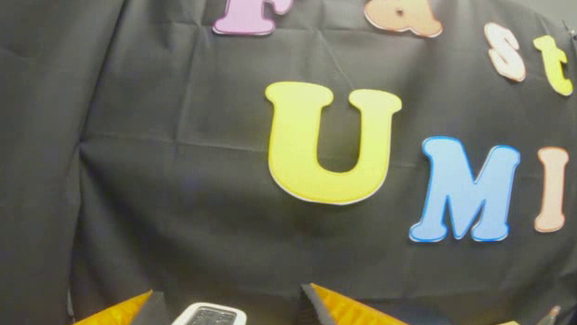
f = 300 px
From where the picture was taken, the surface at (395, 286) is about 72 cm away.
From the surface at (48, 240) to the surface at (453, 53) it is 126 cm.
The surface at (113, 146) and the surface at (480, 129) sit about 104 cm from each other.
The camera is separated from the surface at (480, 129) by 74 cm.
